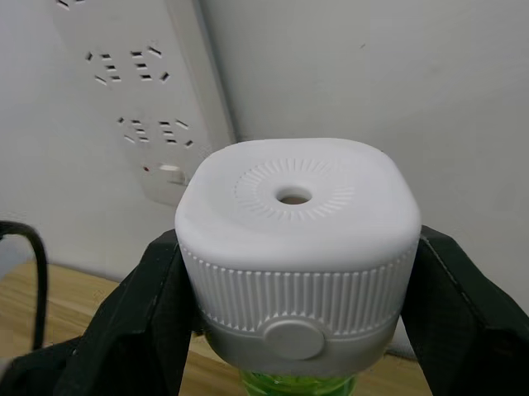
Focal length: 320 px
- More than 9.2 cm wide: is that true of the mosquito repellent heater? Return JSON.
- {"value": false}
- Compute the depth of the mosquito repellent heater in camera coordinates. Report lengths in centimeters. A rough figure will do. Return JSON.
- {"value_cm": 6}
